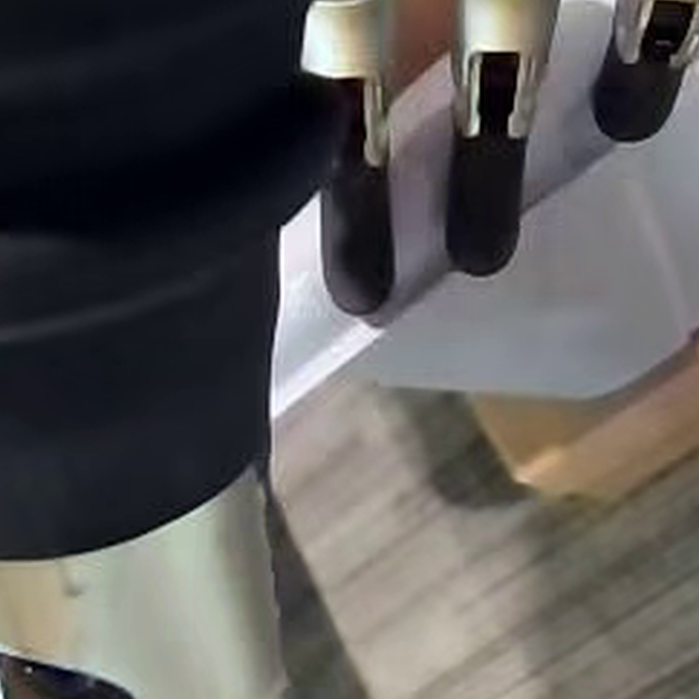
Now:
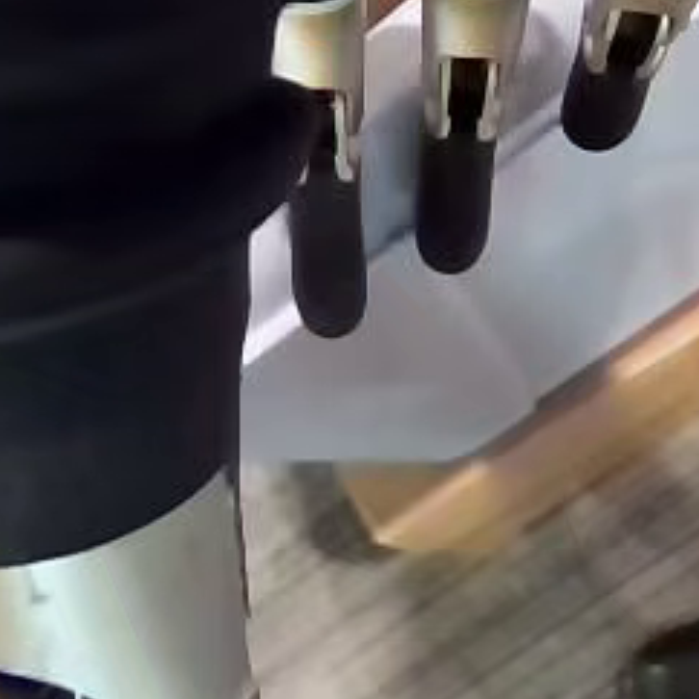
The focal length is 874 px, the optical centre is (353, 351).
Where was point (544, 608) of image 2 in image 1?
[679, 553]
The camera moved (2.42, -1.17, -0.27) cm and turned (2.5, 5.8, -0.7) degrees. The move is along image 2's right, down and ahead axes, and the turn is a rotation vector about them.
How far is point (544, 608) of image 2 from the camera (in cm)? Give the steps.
Same point in image 1: (679, 553)
Lens distortion: small
With the camera's turn undone = (679, 553) rotated by (-2.5, -5.8, 0.7) degrees = (582, 590)
Parallax in x = 582 - 544 = 38 px
Pixels from centre = 582 - 353 = 229 px
Depth = (focal length · move right - pixels from centre · move ahead) / parallax = (874 · 2.42 - 229 · (-0.27)) / 38 = (2115.08 - (-61.83)) / 38 = 2176.91 / 38 = 57.3 cm
